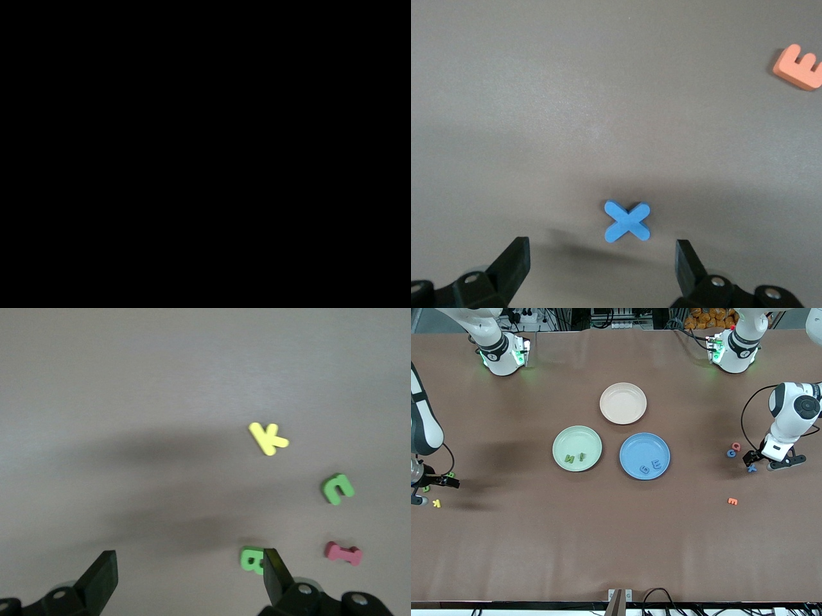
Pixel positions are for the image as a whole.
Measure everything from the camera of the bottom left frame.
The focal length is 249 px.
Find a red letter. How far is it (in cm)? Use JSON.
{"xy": [343, 554], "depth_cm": 23.8}
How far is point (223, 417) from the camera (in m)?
0.224
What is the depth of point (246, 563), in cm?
24.0
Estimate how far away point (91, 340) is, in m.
0.212
